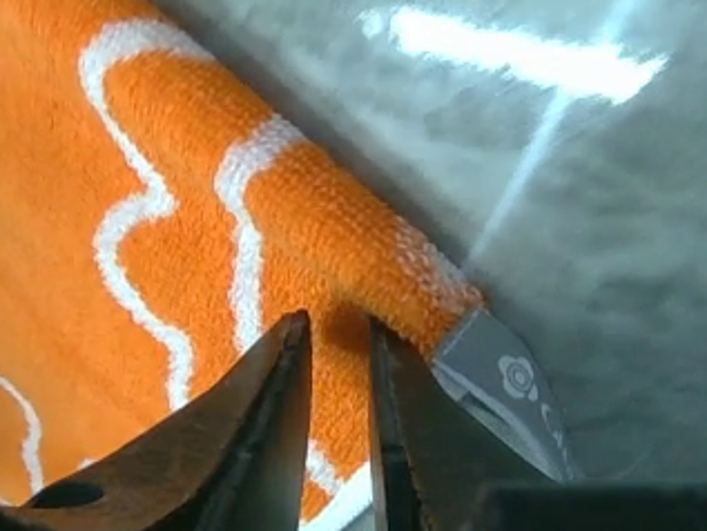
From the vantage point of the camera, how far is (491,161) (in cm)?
12.4

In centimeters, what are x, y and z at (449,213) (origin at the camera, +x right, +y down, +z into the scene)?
(1.5, -0.8, 13.3)

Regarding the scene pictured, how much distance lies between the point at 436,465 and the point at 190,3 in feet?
0.324

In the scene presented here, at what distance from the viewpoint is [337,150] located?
0.142m

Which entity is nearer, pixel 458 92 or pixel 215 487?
pixel 215 487

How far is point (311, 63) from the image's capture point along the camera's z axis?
0.454ft

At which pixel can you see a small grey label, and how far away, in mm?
(505, 380), 129 mm

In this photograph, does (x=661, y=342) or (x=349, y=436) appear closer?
(x=661, y=342)

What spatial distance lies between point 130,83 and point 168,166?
0.015 meters

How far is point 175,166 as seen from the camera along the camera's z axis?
15.1 centimetres

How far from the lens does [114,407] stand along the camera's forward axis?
0.716ft

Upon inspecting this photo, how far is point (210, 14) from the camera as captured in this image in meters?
0.148

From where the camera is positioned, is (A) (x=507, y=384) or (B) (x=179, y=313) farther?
(B) (x=179, y=313)

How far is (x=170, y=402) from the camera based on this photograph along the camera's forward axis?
19.9 cm

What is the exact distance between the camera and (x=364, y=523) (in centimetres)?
18.2

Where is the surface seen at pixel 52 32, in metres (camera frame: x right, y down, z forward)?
(-0.053, -0.041, 0.154)

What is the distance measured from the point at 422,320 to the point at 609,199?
0.033 m

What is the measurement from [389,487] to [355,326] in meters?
0.066
